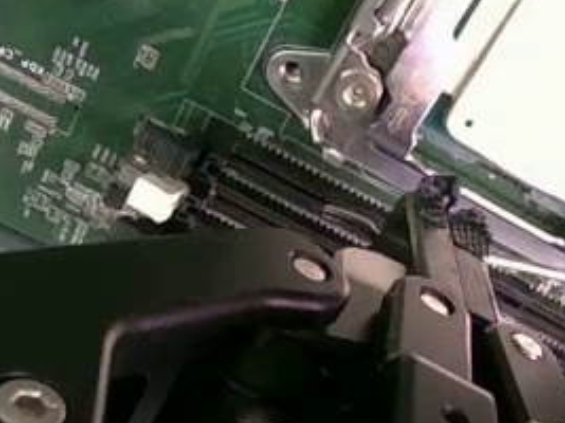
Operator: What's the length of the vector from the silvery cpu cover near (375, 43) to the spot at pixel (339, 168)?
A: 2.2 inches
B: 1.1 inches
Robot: B
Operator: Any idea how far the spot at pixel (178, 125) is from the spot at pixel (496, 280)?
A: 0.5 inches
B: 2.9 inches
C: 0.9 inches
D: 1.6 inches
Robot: B
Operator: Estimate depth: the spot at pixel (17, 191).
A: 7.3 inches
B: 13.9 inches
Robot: A
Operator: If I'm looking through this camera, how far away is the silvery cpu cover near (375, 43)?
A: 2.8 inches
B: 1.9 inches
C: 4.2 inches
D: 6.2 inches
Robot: D
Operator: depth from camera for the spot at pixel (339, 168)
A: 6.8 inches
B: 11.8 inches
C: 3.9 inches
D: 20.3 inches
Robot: A
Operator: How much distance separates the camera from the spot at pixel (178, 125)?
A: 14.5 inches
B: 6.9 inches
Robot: B
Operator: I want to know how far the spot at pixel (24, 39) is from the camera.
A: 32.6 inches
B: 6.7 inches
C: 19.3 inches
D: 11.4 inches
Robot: B
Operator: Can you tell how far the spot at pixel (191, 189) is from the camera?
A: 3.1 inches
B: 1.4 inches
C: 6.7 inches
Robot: C
